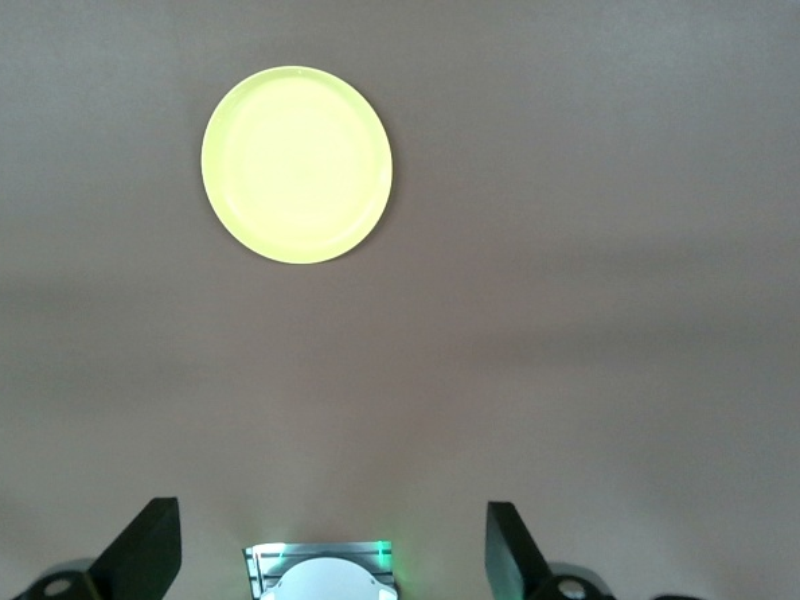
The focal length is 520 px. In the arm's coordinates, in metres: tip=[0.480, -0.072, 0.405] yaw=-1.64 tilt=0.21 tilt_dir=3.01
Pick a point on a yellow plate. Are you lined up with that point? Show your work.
Yellow plate: pixel (296, 148)
Where the gripper would land: (363, 255)
Offset right in the image ~ -0.064 m
Offset up in the image ~ 0.108 m
Image right, in the arm's axes = (cos(yaw), sin(yaw)) = (cos(-1.64), sin(-1.64)) = (-0.069, -0.998)
Image up, in the arm's axes = (-sin(yaw), cos(yaw)) = (0.998, -0.069)
Move = offset right * image right + offset up * image up = -0.064 * (-0.069, -0.998) + 0.108 * (0.998, -0.069) = (0.112, 0.056) m
Goal = tip + move = (0.480, -0.072) + (0.112, 0.056) = (0.592, -0.016) m
Length of the move = sqrt(0.112**2 + 0.056**2) = 0.125 m
Lined up (within 0.02 m)? 0.125 >= 0.02, so no
